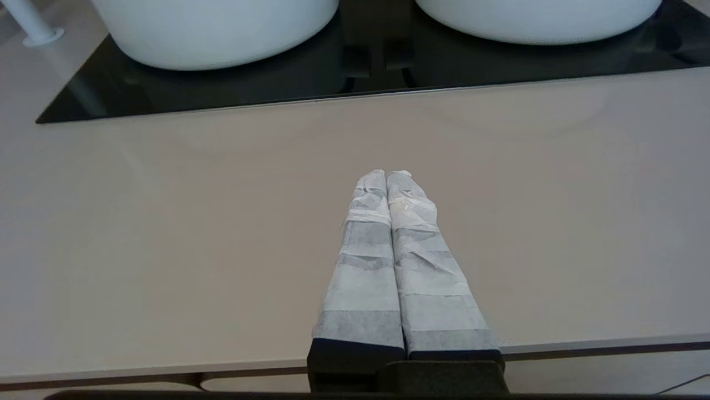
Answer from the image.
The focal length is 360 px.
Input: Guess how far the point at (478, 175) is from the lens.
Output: Around 27.4 cm.
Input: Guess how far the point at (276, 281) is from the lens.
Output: Around 22.8 cm.
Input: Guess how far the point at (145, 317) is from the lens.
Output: Around 21.9 cm.
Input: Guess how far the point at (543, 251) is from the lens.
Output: Around 22.8 cm.
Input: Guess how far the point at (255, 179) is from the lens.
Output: Around 28.9 cm.
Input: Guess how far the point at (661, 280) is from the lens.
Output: Around 21.1 cm.
